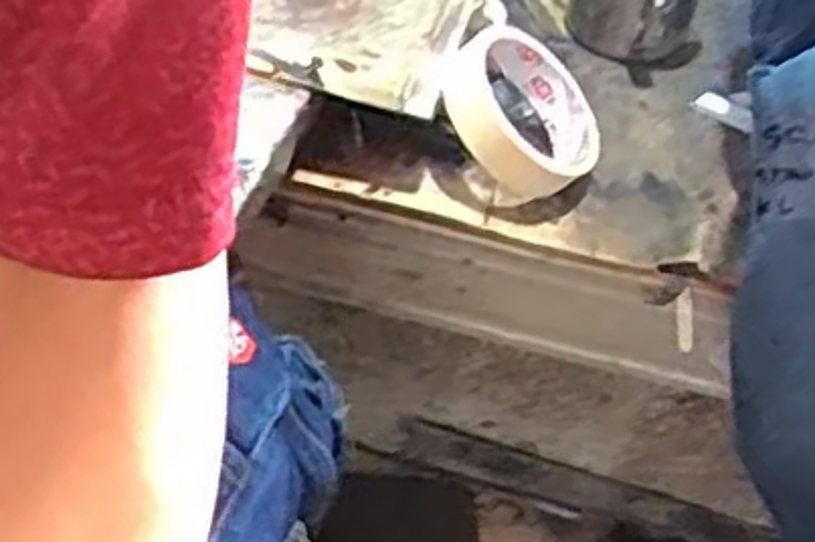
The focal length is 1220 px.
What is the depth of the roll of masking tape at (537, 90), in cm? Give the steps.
Opposite edges: (467, 40), (574, 183)
Real size ~ 9.3 cm
Apparent size = sqrt((574 - 467)**2 + (183 - 40)**2) = 179 px
Distance = focal length * real size / apparent size = 1220 * 9.3 / 179 = 63.4 cm
